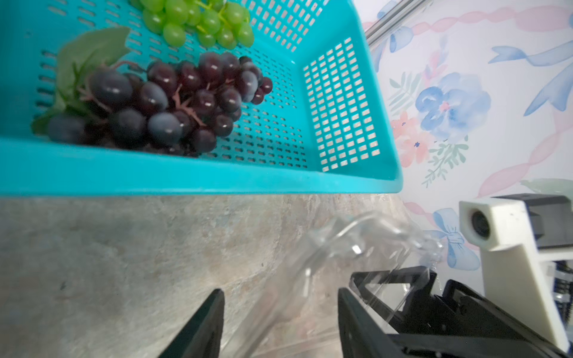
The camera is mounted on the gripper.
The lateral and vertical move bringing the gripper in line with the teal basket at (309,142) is 4 centimetres right and 0 centimetres up.
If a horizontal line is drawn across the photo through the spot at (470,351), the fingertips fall above it.
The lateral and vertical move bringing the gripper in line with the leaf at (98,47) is 10 centimetres left and 10 centimetres up.
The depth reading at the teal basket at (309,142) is 30 centimetres.
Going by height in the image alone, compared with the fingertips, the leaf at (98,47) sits higher.
